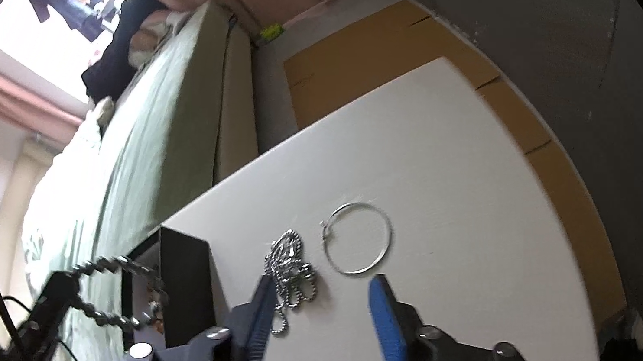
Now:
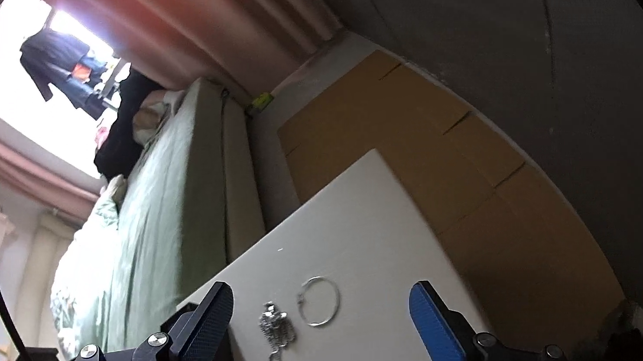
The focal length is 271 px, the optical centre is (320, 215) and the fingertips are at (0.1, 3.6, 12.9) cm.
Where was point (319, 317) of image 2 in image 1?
[356, 261]
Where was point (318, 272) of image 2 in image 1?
[355, 196]
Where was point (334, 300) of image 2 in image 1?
[384, 237]
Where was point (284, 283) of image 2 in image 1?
[297, 210]
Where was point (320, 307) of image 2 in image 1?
[359, 247]
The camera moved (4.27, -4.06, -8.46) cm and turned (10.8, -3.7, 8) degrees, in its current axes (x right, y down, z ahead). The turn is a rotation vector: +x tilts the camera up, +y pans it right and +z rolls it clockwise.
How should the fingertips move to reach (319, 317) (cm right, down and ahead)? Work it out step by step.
Match in image 1: (356, 261)
Lens distortion: small
Without the rotation = (356, 261) rotated by (-10.8, 3.7, -8) degrees = (386, 309)
Parallax in x = 386 - 319 = 67 px
Pixels from centre = 386 - 320 = 66 px
Depth = (focal length · move right - pixels from centre · move ahead) / parallax = (271 · 4.27 - 66 · (-8.46)) / 67 = (1157.17 - (-558.36)) / 67 = 1715.53 / 67 = 25.6 cm
Right of the camera ≈ -0.1 cm
Down from the camera ≈ 10.2 cm
Offset = (right, down, depth) - fingertips = (-0.1, 10.2, 25.6) - (0.1, 3.6, 12.9) = (-0.2, 6.6, 12.7) cm
Is that point where the fingertips would close? no
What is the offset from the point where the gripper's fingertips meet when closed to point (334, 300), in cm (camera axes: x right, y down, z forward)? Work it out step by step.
Match in image 1: (384, 237)
Lens distortion: small
Without the rotation = (384, 237) rotated by (-10.8, 3.7, -8) degrees = (411, 280)
Parallax in x = 411 - 334 = 77 px
Pixels from centre = 411 - 320 = 91 px
Depth = (focal length · move right - pixels from centre · move ahead) / parallax = (271 · 4.27 - 91 · (-8.46)) / 77 = (1157.17 - (-769.86)) / 77 = 1927.03 / 77 = 25.0 cm
Right of the camera ≈ 1.3 cm
Down from the camera ≈ 8.2 cm
Offset = (right, down, depth) - fingertips = (1.3, 8.2, 25.0) - (0.1, 3.6, 12.9) = (1.2, 4.6, 12.1) cm
Is that point where the fingertips would close? no
